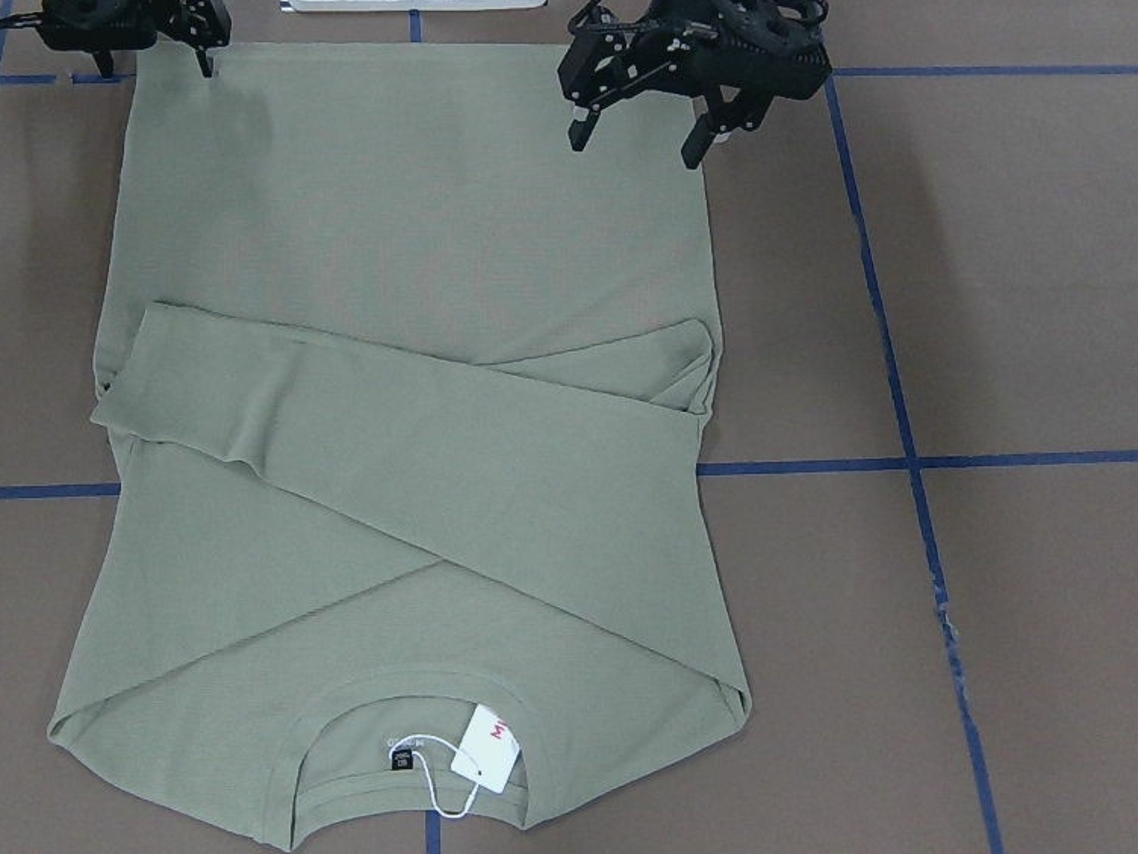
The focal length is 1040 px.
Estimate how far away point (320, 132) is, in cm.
96.4
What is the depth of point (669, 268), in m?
0.918
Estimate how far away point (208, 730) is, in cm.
74.9
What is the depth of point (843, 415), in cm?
87.7
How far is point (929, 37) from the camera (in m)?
1.057
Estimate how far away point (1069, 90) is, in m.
1.024
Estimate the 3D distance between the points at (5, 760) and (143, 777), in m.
0.100
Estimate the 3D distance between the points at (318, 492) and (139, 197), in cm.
32.1
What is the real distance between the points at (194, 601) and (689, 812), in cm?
39.1
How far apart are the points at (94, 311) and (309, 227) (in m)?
0.193
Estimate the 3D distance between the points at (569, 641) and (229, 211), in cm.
46.9
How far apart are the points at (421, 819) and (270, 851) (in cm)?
10.5
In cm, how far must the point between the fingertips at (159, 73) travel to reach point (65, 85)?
8.8
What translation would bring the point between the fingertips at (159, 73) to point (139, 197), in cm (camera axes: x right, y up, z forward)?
-0.1, -12.2, -5.0
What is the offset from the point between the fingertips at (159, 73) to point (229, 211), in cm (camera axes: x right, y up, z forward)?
7.7, -13.4, -5.0
